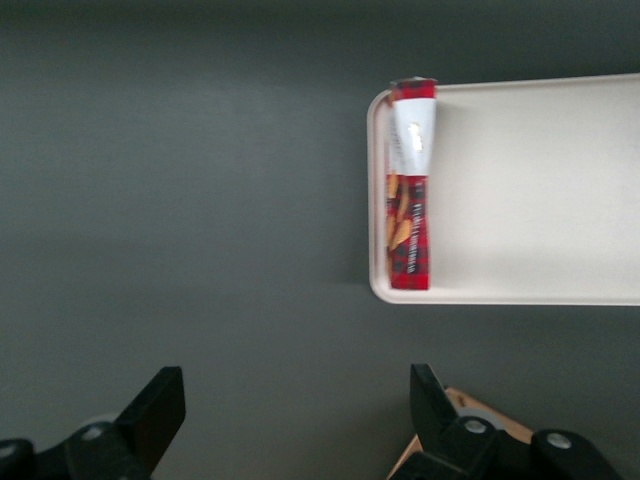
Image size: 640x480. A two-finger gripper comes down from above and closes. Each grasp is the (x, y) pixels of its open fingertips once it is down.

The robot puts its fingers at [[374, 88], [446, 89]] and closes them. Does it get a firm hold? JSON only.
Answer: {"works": false, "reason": "off_balance"}

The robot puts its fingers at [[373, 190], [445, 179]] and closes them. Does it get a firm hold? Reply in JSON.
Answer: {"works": true}

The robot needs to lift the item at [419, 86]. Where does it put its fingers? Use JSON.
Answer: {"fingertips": [[383, 190], [434, 189]]}

